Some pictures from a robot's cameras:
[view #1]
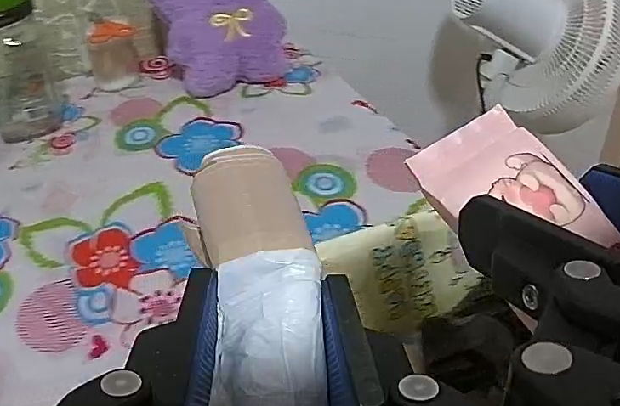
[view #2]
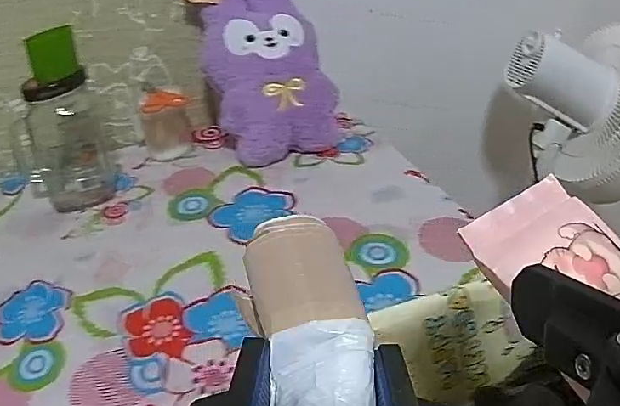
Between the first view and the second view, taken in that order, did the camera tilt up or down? Up.
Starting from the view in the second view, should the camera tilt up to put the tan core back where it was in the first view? No.
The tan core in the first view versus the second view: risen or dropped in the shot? Risen.
